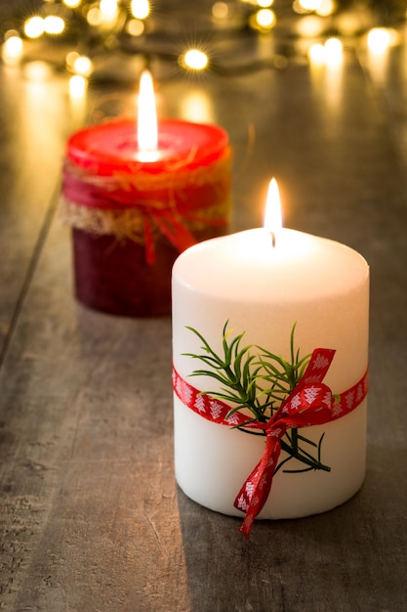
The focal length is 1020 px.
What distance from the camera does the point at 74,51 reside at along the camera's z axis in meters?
2.29

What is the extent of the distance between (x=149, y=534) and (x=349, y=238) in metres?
0.67

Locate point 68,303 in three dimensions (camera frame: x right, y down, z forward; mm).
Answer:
(-160, -3, 1208)

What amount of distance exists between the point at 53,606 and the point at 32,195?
36.2 inches

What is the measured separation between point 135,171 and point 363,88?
105cm

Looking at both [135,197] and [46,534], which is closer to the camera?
[46,534]

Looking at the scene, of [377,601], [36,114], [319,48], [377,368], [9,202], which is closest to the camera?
[377,601]

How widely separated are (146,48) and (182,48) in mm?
80

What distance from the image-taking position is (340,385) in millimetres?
768

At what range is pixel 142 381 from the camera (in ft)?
3.39

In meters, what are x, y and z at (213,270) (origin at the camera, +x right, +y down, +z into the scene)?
(0.01, -0.03, 0.77)

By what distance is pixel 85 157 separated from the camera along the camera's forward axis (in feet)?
3.61

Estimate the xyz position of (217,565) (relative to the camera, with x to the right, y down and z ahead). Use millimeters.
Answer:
(10, 190, 748)

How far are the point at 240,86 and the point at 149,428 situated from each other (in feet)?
4.06

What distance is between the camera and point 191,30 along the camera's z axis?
2387 millimetres

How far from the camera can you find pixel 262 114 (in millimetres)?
1882

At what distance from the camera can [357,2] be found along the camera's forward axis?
8.62 feet

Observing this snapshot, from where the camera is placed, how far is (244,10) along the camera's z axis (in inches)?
97.1

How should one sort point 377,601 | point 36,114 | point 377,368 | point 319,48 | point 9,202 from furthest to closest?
point 319,48 > point 36,114 > point 9,202 > point 377,368 > point 377,601

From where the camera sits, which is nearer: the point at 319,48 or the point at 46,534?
the point at 46,534

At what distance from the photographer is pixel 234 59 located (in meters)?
2.22

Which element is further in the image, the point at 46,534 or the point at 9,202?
the point at 9,202

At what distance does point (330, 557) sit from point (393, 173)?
928mm
